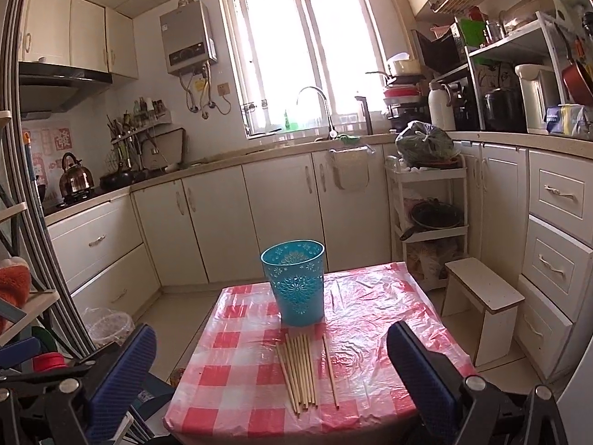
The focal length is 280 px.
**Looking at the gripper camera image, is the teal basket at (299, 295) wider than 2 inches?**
yes

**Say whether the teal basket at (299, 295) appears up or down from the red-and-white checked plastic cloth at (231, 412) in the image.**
up

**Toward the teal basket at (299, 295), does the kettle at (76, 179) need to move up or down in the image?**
down

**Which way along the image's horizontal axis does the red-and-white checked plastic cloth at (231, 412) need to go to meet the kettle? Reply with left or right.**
left

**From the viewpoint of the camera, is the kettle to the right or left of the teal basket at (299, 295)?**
left

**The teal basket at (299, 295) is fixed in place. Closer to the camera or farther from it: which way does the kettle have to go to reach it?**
closer

